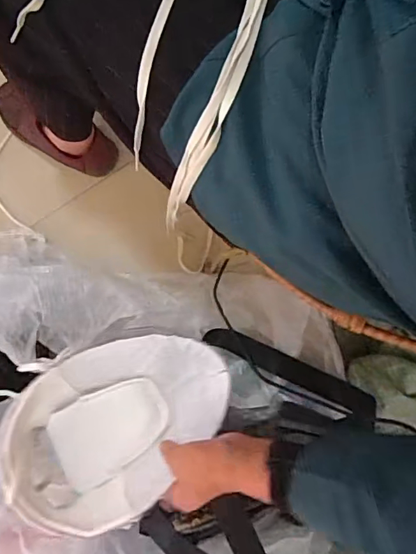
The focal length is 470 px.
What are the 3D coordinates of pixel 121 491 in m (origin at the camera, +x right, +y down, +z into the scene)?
(-0.098, 0.218, 0.559)

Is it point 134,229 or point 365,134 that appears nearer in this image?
point 365,134

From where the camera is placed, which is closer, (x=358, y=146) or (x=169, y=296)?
(x=358, y=146)

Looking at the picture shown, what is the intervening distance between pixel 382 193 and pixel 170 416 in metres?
0.40

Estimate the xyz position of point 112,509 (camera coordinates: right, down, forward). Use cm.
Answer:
(-10.3, 22.8, 54.0)

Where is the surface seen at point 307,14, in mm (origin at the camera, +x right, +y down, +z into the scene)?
(68, -179, 292)

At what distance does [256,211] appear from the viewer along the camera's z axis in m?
0.36

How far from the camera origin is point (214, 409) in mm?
582

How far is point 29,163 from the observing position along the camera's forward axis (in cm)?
76.7

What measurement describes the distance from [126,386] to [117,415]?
3.4 centimetres

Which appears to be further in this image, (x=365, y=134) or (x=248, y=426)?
(x=248, y=426)

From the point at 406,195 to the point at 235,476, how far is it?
334 millimetres

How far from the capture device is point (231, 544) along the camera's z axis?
0.63 metres

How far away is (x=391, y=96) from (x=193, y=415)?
437mm

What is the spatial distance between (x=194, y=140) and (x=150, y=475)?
14.87 inches

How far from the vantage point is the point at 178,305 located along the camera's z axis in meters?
0.74

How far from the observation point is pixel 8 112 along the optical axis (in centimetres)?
71.7

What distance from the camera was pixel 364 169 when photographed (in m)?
0.28

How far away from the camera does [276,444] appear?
19.09 inches

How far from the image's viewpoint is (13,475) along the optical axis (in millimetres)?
502

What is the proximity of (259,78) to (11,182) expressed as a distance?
1.954 feet
